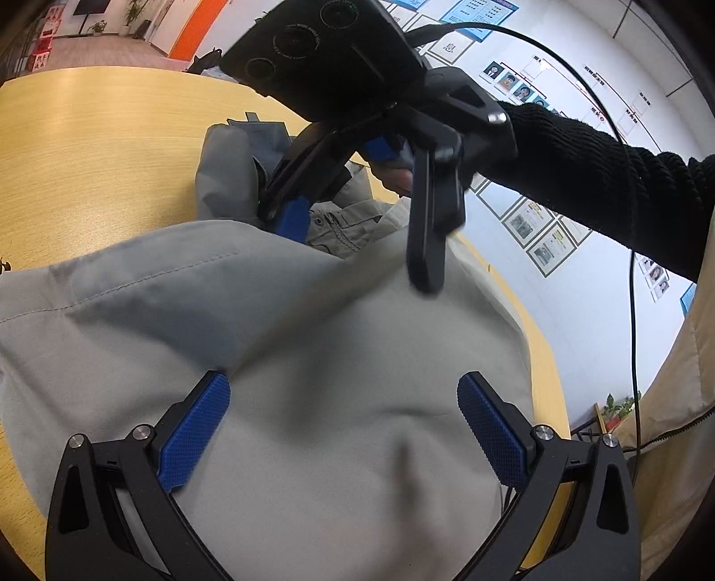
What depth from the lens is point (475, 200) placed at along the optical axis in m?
1.57

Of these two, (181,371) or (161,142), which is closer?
(181,371)

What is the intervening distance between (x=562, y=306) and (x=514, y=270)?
1.483 feet

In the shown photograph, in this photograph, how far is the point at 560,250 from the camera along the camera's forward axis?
1.36 meters

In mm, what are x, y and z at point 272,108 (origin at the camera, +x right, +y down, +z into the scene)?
(-145, -383, 456)

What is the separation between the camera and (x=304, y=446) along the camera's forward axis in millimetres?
113

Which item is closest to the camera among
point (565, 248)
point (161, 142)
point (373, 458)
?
point (373, 458)

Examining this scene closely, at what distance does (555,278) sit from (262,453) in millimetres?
1960

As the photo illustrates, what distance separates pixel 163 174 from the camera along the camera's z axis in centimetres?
16.4

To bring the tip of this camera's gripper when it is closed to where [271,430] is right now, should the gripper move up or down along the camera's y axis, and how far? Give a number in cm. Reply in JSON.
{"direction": "down", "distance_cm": 2.5}

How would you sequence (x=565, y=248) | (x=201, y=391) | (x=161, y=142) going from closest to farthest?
1. (x=201, y=391)
2. (x=161, y=142)
3. (x=565, y=248)

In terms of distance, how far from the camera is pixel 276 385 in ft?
0.40

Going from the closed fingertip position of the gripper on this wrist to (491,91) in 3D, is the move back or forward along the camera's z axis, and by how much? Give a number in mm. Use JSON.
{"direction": "forward", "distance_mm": 1112}

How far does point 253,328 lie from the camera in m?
0.13

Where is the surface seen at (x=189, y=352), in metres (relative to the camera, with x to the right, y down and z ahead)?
(-0.069, 0.025, 0.107)

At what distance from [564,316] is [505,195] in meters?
0.92

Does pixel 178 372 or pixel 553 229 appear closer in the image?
pixel 178 372

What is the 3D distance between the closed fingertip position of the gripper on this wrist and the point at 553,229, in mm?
1873

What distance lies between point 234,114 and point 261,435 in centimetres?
42.2

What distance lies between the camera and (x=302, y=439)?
0.11 meters

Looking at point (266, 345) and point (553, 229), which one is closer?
point (266, 345)

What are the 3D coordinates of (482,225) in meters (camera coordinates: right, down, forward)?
(0.910, -0.459, 1.594)

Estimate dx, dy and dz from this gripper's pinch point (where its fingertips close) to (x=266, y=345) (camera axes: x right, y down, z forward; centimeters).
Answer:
(-3.7, -1.1, -0.2)

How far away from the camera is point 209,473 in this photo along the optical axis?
0.271ft

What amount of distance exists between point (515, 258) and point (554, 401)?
4.405 feet

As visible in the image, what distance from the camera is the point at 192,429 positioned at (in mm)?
72

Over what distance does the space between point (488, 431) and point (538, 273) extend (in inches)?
74.11
